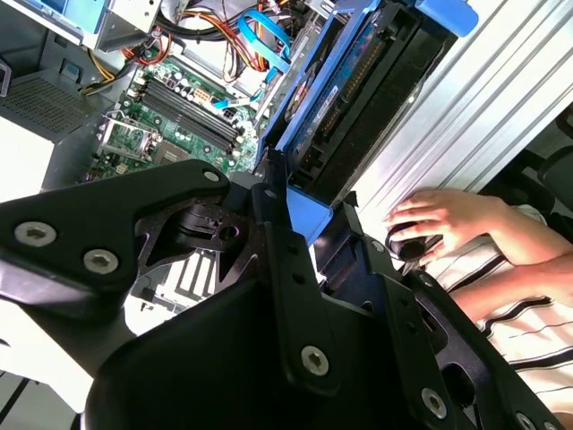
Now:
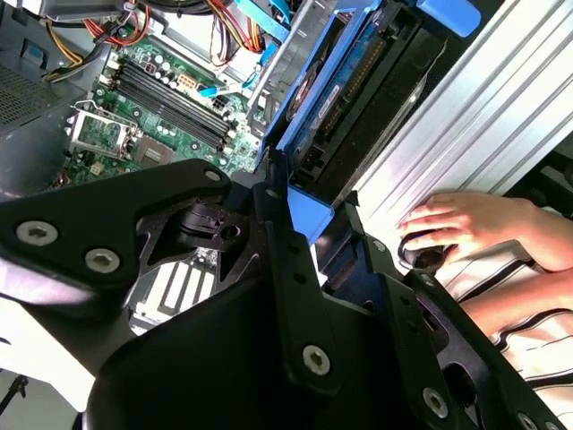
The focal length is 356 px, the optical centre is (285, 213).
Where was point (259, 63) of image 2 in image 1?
[264, 81]
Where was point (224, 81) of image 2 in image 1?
[233, 94]
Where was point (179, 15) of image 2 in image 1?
[198, 42]
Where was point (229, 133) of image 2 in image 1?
[237, 138]
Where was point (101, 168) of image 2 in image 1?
[125, 169]
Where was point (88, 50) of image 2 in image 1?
[118, 68]
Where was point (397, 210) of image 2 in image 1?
[385, 206]
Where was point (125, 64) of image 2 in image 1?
[149, 80]
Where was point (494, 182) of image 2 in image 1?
[470, 181]
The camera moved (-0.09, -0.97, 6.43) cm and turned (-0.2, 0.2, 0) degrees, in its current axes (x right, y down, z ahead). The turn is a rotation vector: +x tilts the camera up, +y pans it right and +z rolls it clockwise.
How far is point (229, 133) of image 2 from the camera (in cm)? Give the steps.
Same point in image 1: (237, 138)
Lens distortion: small
With the camera's turn undone = (237, 138) rotated by (0.2, -0.2, 0) degrees = (236, 137)
Shift in x = 236 - 229 = 7 px, too small to triangulate
Depth by eye ≈ 41.4 cm
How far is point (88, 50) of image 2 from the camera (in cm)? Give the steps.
Same point in image 1: (118, 68)
Lens distortion: small
With the camera's turn undone = (118, 68) rotated by (0.2, -0.2, 0) degrees = (116, 66)
Shift in x = 116 - 88 = 28 px
Pixels from centre = 116 - 285 = -169 px
Depth = (focal length · move right - pixels from centre · move ahead) / shift = (356 · (-0.09) - (-169) · 6.43) / 28 = (-32.04 - (-1086.67)) / 28 = 1054.63 / 28 = 37.7 cm
